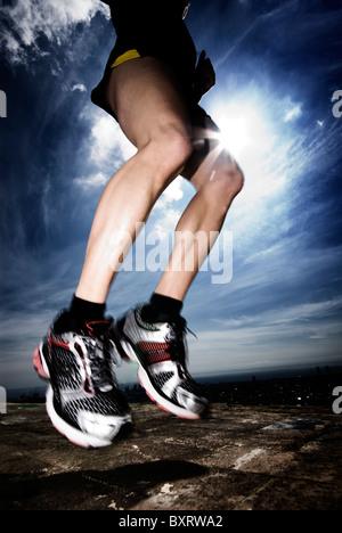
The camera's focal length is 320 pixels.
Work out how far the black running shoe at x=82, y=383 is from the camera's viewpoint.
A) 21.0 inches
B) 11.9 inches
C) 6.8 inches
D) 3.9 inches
A
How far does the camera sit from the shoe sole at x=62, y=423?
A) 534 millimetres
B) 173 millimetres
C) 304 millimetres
A
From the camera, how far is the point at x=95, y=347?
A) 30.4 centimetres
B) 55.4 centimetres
B
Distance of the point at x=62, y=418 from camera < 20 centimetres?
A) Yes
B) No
B
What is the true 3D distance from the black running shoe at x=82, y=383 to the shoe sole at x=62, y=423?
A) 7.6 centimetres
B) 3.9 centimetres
A
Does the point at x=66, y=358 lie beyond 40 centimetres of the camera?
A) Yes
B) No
A
